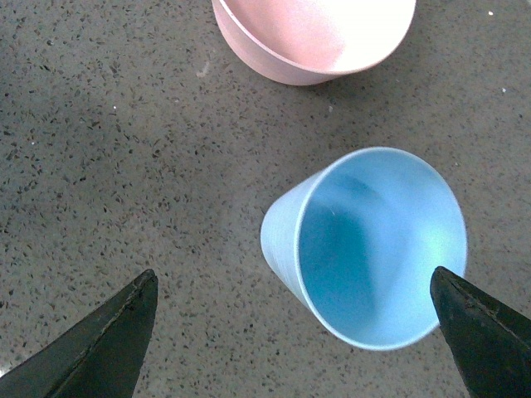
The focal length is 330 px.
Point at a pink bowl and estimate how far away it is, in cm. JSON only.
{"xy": [295, 41], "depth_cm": 20.5}
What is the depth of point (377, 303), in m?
0.149
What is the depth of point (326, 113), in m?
0.210
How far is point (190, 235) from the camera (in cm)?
18.0
